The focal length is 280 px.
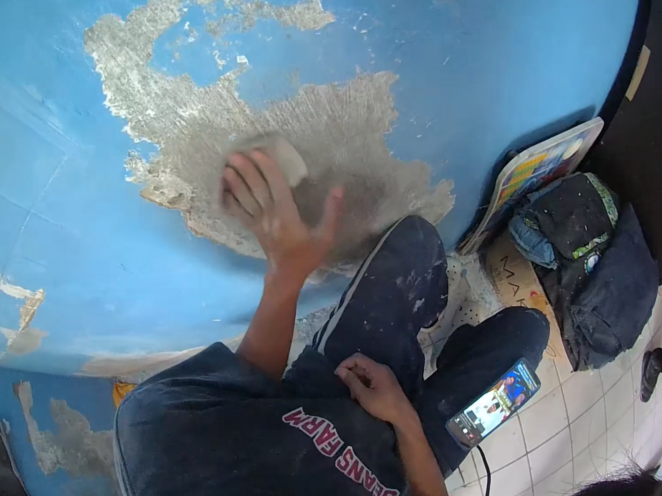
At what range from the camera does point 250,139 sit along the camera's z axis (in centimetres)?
23.0

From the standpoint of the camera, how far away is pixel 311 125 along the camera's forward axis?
0.24 metres

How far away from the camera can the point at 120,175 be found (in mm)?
190

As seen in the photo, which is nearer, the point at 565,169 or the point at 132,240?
the point at 132,240

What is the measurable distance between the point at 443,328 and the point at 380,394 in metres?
0.59

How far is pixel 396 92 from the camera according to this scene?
234 mm

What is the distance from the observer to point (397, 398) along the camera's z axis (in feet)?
1.15

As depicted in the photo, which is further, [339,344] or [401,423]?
[339,344]

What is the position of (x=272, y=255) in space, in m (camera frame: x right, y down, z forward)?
(-0.071, 0.010, 0.328)

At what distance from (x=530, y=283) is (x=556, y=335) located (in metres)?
0.16

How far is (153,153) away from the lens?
194 mm

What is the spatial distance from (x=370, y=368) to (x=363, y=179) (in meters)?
0.27

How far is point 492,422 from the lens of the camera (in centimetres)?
30.9

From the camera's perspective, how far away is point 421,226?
465 millimetres

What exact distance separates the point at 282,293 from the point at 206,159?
19.1cm

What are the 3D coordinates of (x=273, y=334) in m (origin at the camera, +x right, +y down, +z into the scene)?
(-0.080, 0.122, 0.368)

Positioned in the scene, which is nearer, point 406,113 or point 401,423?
point 406,113

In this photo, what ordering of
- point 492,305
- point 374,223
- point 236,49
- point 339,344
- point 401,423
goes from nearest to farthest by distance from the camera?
1. point 236,49
2. point 401,423
3. point 339,344
4. point 374,223
5. point 492,305

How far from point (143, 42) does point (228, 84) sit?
0.251ft

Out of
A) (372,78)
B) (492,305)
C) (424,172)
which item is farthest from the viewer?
(492,305)

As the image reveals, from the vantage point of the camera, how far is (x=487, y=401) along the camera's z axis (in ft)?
1.05

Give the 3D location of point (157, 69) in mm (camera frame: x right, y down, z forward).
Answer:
(-118, -124, 131)

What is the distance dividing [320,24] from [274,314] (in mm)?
333
